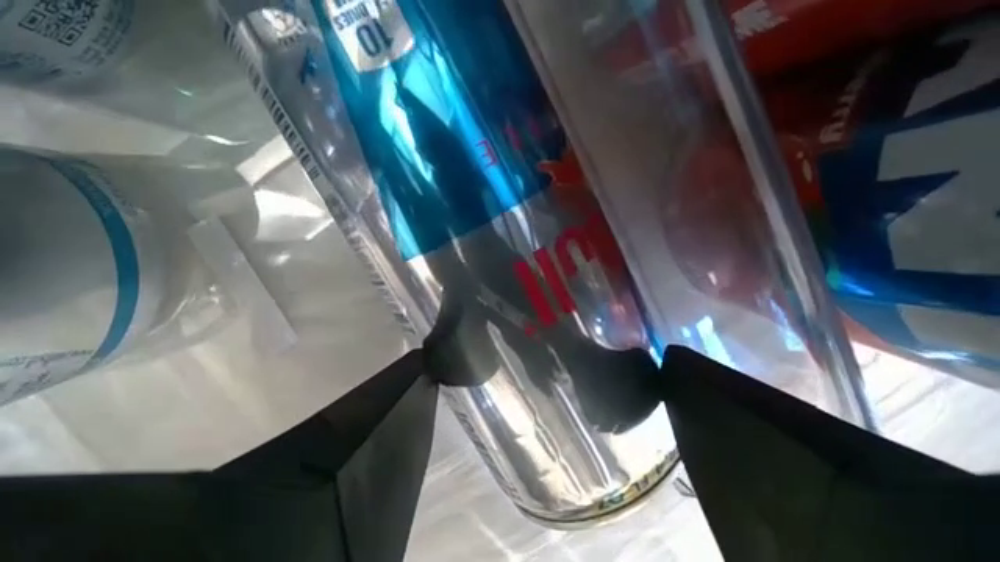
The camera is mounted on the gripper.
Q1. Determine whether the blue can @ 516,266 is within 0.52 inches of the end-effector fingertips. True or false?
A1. false

